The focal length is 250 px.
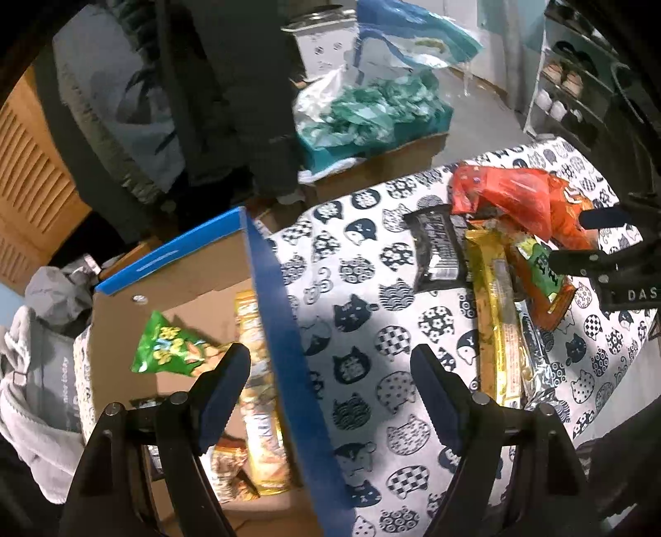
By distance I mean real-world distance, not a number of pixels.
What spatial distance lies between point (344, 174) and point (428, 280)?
0.30 meters

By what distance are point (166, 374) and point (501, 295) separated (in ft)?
1.33

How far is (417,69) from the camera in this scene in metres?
0.32

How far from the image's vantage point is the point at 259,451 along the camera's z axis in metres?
0.19

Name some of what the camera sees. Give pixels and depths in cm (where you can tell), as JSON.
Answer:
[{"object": "cat-print cloth", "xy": [355, 298], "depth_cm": 25.5}, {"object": "long gold pack", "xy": [258, 372], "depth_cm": 22.8}, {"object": "box", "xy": [285, 322]}, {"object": "green bag", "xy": [170, 351], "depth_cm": 21.5}]

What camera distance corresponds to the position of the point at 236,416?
0.779 feet

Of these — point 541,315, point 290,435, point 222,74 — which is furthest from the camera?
point 222,74

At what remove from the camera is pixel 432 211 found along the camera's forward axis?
27.4cm

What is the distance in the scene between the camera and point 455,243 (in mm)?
254

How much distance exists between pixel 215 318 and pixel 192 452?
0.861ft

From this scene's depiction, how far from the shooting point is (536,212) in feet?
0.69

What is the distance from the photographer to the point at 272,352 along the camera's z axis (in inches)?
6.17

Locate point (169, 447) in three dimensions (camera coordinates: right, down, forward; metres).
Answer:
(-0.044, 0.047, 0.048)

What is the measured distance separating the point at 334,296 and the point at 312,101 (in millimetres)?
419

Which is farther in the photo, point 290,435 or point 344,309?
point 344,309

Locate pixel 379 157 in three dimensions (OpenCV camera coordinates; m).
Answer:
(0.099, -0.237, 0.450)

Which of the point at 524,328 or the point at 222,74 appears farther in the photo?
the point at 222,74

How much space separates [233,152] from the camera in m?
0.48
